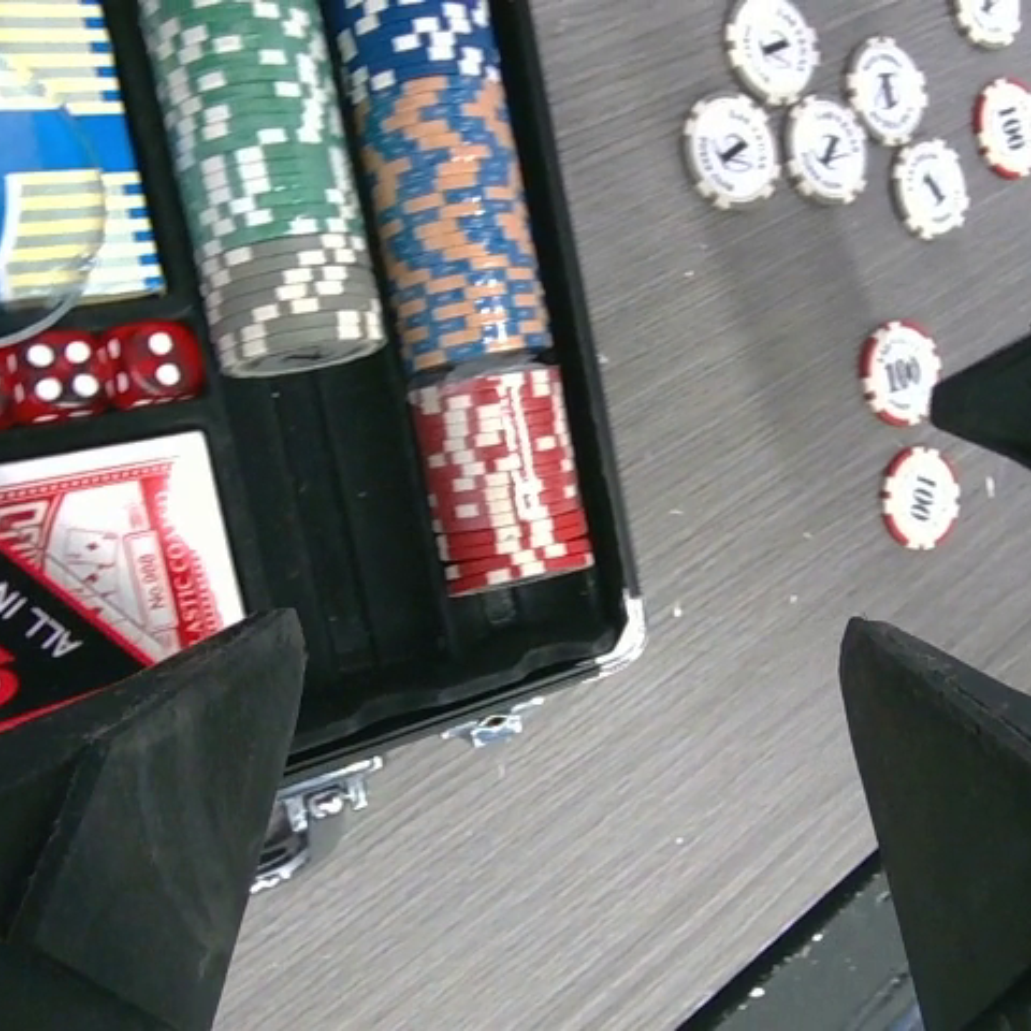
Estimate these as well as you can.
Could you tell me the width of the white chip at pixel (883,84)? Probably around 3.5 cm.
